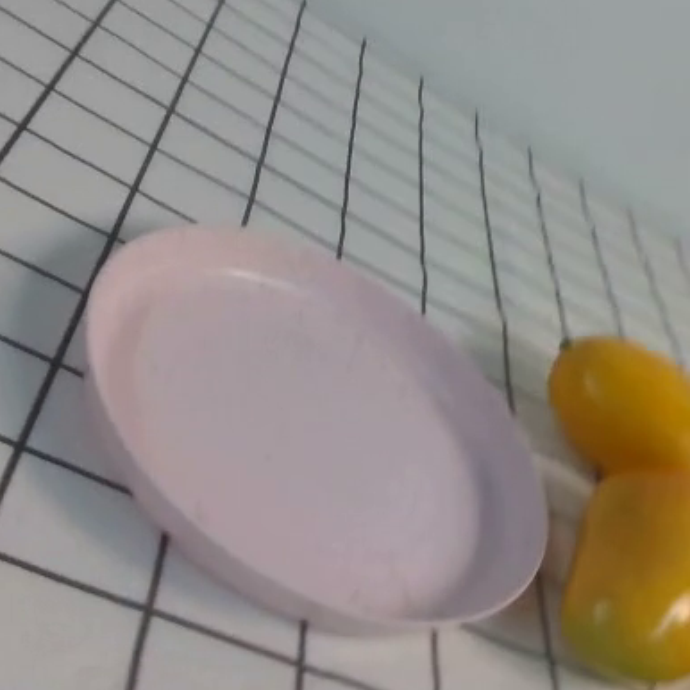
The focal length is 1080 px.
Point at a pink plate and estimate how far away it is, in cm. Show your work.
Pixel: (322, 451)
Opposite edges: (97, 281), (516, 595)
Size in the image = sqrt((516 - 97)**2 + (595 - 281)**2) = 524 px
Actual size ~ 17.9 cm
Depth = focal length * actual size / size in the image = 1080 * 17.9 / 524 = 36.9 cm
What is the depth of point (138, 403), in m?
0.358
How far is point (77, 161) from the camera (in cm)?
43.9
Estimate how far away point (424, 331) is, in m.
0.470
